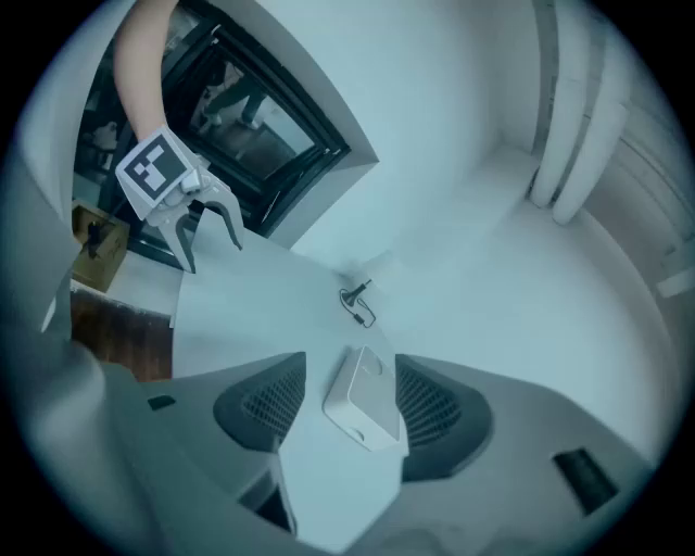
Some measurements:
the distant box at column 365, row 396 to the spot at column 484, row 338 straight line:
95.7 centimetres
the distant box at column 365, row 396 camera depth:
34.5 centimetres
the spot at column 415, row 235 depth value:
110.8 centimetres
